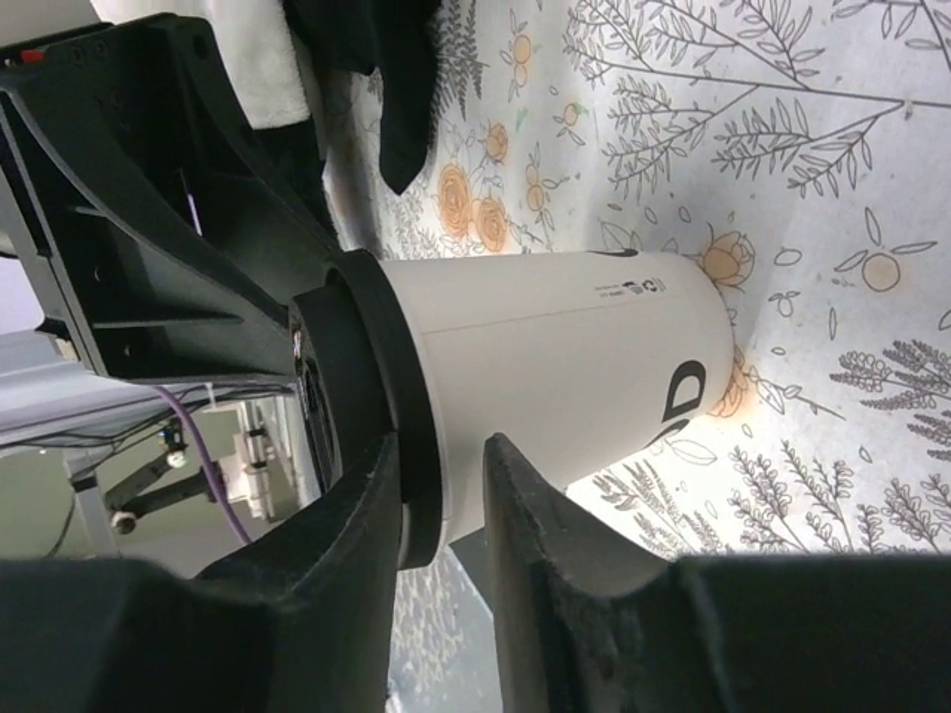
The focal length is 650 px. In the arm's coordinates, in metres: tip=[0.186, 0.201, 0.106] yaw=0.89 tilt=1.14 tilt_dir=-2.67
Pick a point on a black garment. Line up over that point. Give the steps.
Black garment: at (387, 30)
Going straight down, the gripper lands at: (454, 439)
Offset right in the image ~ -0.226 m
Offset up in the image ~ 0.082 m
Image right, in the arm's axes = (cos(yaw), sin(yaw)) = (cos(0.89), sin(0.89)) = (0.629, 0.777)
Image up, in the arm's axes = (-sin(yaw), cos(yaw)) = (-0.777, 0.629)
Move = offset right * image right + offset up * image up = -0.226 * (0.629, 0.777) + 0.082 * (-0.777, 0.629) = (-0.206, -0.124) m
New position = tip + move = (0.186, 0.201) + (-0.206, -0.124) = (-0.020, 0.077) m
Distance to move = sqrt((-0.206)**2 + (-0.124)**2) = 0.240 m
Already lined up (within 0.02 m)? 0.240 >= 0.02, so no
